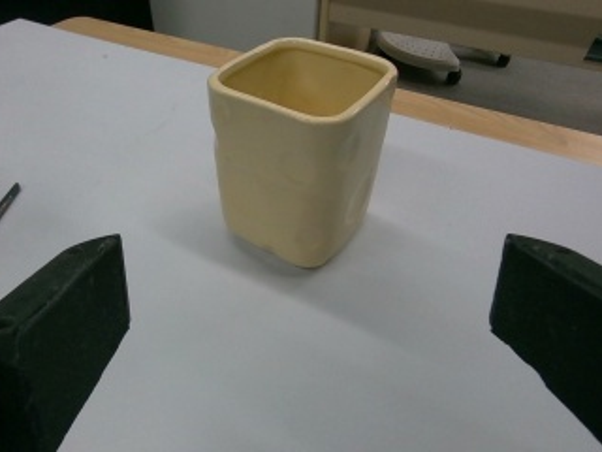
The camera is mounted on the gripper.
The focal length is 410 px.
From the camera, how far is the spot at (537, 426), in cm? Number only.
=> 20.0
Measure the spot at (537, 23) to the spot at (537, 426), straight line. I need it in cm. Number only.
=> 133.5
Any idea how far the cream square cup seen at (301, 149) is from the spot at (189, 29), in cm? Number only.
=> 169.4
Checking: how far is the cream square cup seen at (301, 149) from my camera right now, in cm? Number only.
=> 19.1
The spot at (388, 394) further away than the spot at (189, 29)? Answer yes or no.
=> no
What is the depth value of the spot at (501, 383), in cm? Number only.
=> 21.3
